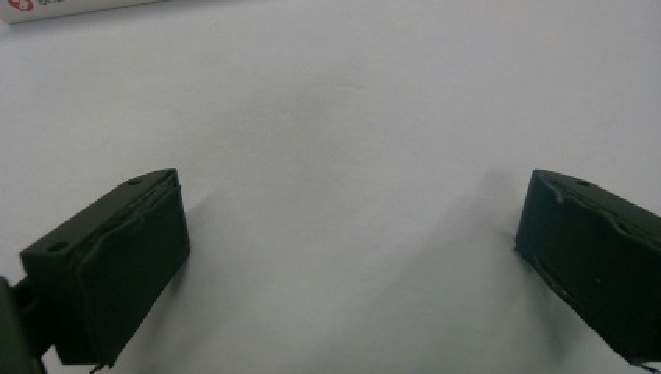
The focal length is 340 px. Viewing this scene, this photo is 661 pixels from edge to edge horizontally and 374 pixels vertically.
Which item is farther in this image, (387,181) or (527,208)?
(387,181)

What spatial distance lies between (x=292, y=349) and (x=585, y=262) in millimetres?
69

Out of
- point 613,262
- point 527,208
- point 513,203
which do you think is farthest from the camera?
point 513,203

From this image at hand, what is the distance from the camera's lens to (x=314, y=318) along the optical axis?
0.09 metres

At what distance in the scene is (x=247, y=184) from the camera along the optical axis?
0.339 ft

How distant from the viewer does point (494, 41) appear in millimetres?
127

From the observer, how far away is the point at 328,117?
113mm

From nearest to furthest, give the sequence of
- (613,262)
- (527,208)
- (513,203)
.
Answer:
(613,262) → (527,208) → (513,203)

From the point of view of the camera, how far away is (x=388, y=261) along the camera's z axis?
0.10 m

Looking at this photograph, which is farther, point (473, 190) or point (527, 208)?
point (473, 190)

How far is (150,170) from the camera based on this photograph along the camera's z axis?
0.10 metres

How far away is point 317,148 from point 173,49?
6.7cm

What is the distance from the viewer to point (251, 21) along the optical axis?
12.9cm

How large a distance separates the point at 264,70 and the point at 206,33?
2.9 centimetres

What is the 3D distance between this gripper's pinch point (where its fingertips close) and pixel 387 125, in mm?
24

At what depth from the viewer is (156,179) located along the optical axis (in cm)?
7.8

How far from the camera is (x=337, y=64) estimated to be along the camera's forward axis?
0.12 meters

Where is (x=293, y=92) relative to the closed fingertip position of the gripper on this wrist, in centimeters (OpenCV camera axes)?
(-2.3, -3.5, 0.5)

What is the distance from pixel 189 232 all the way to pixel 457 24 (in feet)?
0.40

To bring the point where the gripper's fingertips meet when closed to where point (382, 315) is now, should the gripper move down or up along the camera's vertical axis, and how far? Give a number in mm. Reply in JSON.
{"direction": "down", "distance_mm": 32}

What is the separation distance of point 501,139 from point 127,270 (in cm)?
11.0

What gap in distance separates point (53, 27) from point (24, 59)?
1.7cm

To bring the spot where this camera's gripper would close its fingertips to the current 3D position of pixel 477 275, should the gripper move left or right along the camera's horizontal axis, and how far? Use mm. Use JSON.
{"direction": "right", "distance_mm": 31}

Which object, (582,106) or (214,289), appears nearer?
(214,289)

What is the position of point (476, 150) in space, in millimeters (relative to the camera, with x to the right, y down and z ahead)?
(47, -12, 109)

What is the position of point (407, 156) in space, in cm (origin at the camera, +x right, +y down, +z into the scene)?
(2.4, -1.0, 10.8)

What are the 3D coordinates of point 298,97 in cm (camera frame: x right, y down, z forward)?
(-1.1, -3.1, 11.6)
